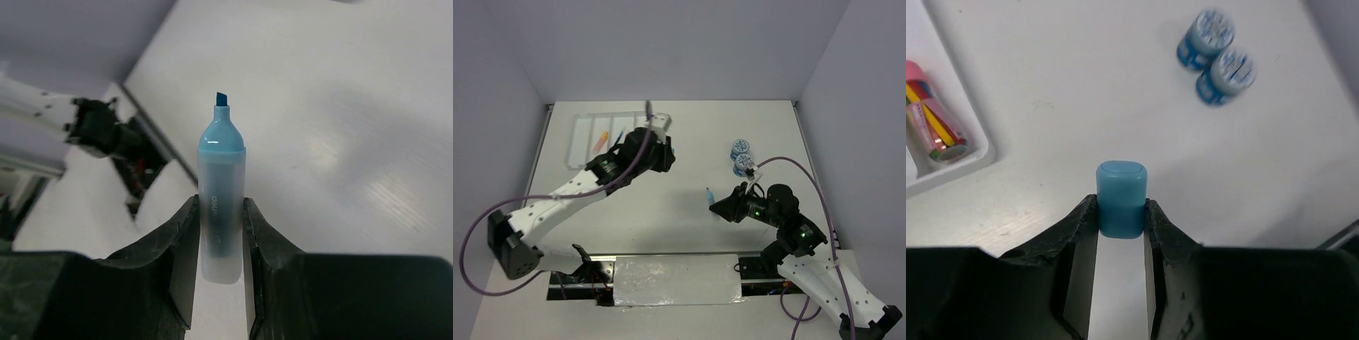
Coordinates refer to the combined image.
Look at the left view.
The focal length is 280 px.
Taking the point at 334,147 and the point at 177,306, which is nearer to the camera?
the point at 177,306

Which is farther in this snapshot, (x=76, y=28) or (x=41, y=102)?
(x=76, y=28)

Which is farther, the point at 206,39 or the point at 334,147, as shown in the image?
the point at 206,39

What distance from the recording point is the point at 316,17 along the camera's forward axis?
1.292 feet

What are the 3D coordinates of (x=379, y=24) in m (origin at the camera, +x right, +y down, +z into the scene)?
(0.178, -0.174, 0.333)

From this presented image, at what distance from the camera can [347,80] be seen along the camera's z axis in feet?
1.11

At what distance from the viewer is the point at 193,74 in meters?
0.53

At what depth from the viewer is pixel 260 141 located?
392 mm

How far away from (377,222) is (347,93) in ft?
0.51

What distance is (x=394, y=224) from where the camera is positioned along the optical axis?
0.27 metres

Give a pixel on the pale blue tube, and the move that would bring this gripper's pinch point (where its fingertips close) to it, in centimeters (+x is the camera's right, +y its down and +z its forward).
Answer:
[222, 205], offset (0.0, 0.0, -0.9)

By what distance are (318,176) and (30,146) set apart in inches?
29.34

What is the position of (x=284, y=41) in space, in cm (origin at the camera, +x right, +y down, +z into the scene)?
(7.9, -19.1, 41.7)

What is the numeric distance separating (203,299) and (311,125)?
0.27 metres

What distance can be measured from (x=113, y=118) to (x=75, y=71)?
303 mm

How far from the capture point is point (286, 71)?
1.313 feet

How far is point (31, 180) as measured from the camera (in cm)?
88.3

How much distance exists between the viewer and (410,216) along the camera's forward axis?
0.26 metres
